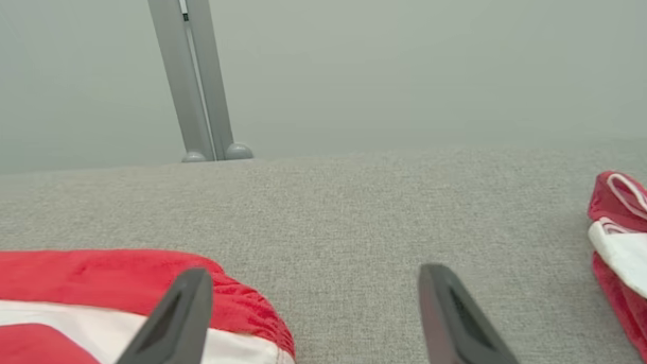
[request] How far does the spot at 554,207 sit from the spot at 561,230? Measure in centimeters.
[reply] 2.9 cm
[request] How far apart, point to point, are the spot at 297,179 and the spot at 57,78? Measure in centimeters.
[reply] 50.3 cm
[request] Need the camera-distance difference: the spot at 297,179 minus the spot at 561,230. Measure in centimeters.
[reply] 8.7 cm
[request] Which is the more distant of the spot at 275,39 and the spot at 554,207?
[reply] the spot at 275,39
